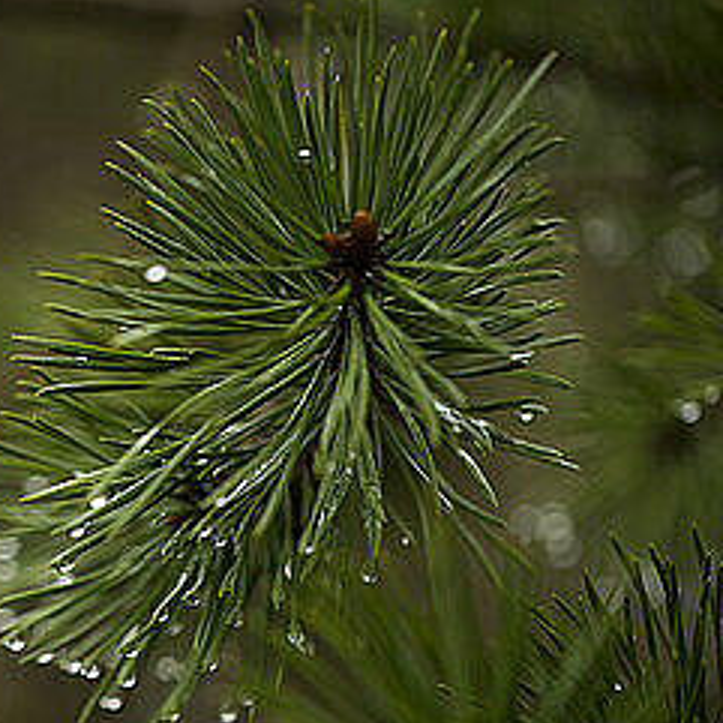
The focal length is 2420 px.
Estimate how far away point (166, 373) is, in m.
0.40
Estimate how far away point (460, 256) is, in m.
0.40
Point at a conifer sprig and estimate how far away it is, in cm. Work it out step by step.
Location: (280, 352)
Edges: (58, 658), (490, 64)
Size in pixels = √((490 - 58)² + (658 - 64)²) = 734 px
Physical size ≈ 12.0 cm
Distance = focal length × physical size / size in pixels = 2420 × 12.0 / 734 = 39.6 cm
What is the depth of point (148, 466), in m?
0.39
